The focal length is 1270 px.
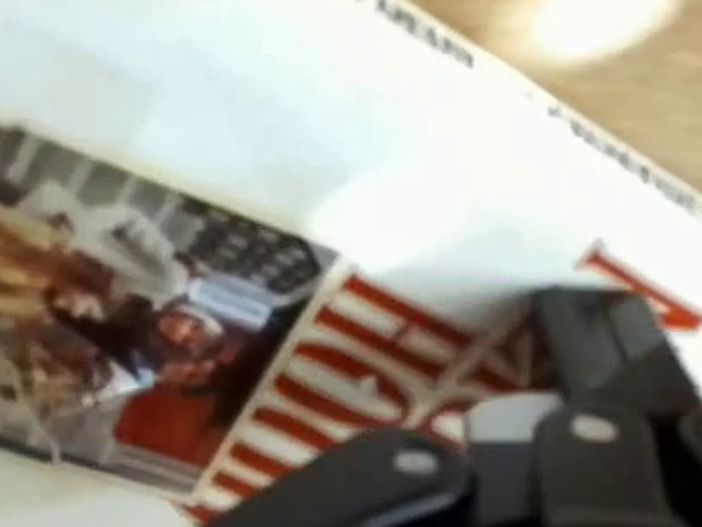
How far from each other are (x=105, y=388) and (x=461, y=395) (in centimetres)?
4.9

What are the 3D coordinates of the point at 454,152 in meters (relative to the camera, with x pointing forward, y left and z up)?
(0.156, -0.013, 0.014)

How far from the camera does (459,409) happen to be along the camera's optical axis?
0.18m

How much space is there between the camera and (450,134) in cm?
15.5

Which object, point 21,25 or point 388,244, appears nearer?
point 21,25

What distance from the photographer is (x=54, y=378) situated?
0.17m

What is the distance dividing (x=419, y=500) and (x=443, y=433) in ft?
0.22

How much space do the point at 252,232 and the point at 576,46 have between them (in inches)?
1.94

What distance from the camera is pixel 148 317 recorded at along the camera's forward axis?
16.5cm

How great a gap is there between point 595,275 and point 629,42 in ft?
0.10

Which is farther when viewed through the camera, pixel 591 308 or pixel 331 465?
pixel 591 308

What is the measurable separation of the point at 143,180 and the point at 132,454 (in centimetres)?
4.5

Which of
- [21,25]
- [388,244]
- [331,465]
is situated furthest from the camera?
[388,244]

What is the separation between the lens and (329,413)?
0.584ft

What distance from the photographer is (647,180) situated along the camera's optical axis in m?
0.17

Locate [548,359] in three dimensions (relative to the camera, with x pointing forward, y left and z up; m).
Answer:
(0.157, -0.024, -0.012)

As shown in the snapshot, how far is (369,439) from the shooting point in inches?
4.79

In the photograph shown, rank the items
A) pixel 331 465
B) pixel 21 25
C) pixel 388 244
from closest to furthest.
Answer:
pixel 331 465 → pixel 21 25 → pixel 388 244

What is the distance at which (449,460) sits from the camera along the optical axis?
4.78 inches

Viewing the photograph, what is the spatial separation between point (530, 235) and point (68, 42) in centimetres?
6.2

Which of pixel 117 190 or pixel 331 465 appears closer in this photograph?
pixel 331 465

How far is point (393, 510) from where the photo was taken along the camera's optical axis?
0.370 ft

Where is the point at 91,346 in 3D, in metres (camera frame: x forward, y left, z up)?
(0.167, 0.034, -0.011)
